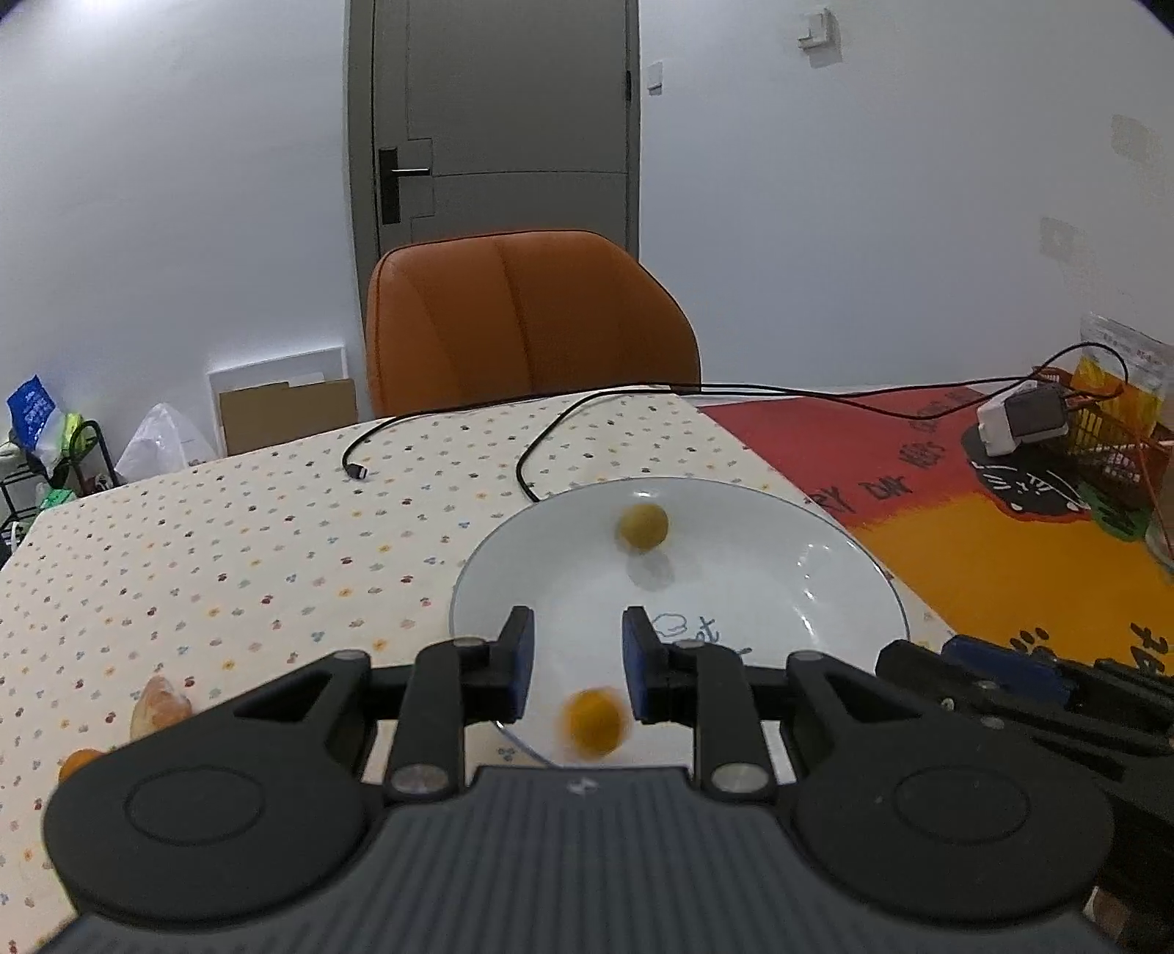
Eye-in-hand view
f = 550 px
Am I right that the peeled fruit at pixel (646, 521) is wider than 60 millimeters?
no

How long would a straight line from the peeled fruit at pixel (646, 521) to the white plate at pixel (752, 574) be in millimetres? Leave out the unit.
65

